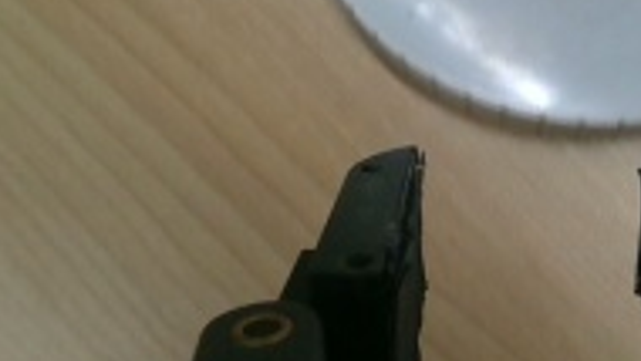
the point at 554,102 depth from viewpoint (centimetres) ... 18.2
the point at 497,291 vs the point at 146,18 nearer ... point at 497,291
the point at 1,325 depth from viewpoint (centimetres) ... 22.7
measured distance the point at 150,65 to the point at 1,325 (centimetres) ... 8.3
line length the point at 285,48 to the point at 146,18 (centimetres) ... 4.3
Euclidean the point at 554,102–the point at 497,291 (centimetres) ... 5.2
